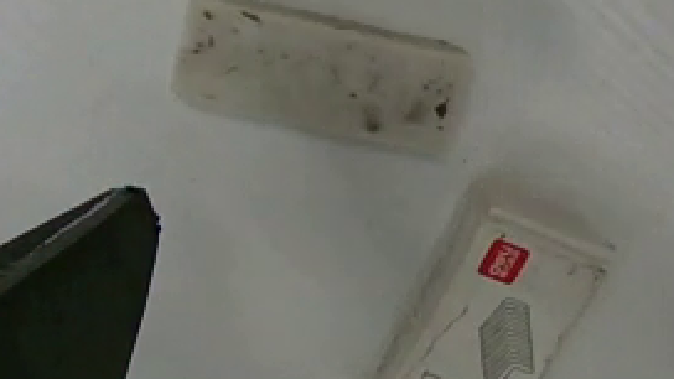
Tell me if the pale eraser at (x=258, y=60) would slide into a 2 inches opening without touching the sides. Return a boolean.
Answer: true
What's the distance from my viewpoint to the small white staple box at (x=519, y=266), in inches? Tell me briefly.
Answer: The distance between the lens and the small white staple box at (x=519, y=266) is 7.6 inches.
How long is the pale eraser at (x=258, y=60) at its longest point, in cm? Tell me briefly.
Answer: Physically, the pale eraser at (x=258, y=60) is about 5.3 centimeters in length.
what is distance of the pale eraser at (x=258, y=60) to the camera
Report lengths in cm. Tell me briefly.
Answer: The estimated depth of the pale eraser at (x=258, y=60) from the camera is 18.0 centimeters.
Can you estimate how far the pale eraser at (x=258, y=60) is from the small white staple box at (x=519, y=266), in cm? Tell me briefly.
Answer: The small white staple box at (x=519, y=266) and the pale eraser at (x=258, y=60) are 6.5 centimeters apart.
